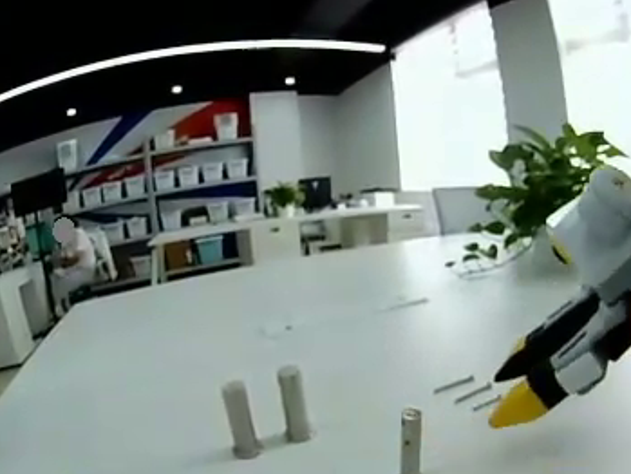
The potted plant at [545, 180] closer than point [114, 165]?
Yes

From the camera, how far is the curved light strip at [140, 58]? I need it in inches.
Roughly 137.9 inches.

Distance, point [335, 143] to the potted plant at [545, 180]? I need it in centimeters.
~542.3 centimeters

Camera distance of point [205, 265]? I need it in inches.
Roughly 186.5 inches.

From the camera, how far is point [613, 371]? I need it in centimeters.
Roughly 32.4 centimeters.

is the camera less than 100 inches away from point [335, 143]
No

